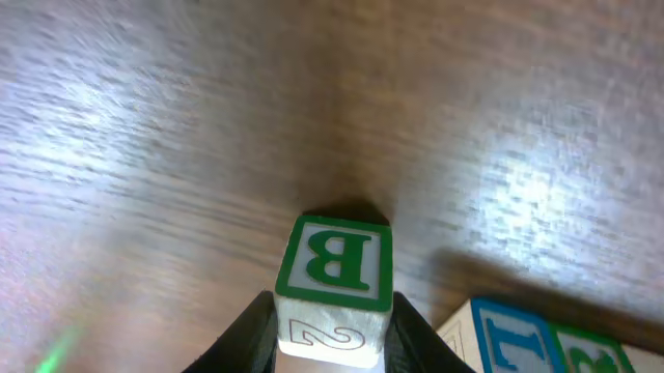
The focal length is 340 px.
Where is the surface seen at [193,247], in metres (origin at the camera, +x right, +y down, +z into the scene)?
(-0.049, 0.022, 0.122)

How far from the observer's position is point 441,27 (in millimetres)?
67

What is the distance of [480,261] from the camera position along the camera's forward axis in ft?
0.350

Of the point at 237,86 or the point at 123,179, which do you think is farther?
the point at 123,179

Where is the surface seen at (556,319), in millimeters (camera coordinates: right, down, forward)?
(82, 48, 120)

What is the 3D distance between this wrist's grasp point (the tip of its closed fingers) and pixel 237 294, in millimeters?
58

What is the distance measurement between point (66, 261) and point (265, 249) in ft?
0.302

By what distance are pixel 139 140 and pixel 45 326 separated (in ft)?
0.542

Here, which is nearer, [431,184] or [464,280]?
[431,184]

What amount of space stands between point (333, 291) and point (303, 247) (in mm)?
16

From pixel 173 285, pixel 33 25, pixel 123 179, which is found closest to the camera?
pixel 33 25

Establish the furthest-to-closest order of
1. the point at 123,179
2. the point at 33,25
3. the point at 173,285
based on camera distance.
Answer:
the point at 173,285 → the point at 123,179 → the point at 33,25

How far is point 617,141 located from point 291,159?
0.257 feet

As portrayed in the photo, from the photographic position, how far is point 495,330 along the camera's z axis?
0.109 meters

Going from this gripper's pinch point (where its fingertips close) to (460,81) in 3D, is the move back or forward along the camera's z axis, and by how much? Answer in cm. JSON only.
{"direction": "back", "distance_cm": 2.2}

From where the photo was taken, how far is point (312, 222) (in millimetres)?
100

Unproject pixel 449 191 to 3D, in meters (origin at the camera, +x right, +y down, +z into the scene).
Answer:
(0.033, 0.002, 0.091)

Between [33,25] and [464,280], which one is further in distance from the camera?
[464,280]

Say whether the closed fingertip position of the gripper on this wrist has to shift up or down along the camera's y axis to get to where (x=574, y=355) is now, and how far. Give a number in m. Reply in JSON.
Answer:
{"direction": "down", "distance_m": 0.022}

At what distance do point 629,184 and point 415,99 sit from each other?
58mm

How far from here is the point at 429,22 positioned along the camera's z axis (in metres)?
0.067

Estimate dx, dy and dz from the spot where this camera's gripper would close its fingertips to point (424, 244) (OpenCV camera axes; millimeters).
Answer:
(30, -17, 10)

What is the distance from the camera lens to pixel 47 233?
0.426 feet

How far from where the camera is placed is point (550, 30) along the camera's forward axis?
6.5cm

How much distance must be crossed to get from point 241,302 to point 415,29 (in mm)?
122

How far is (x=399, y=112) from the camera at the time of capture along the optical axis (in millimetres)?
80

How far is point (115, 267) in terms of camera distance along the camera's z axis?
0.138m
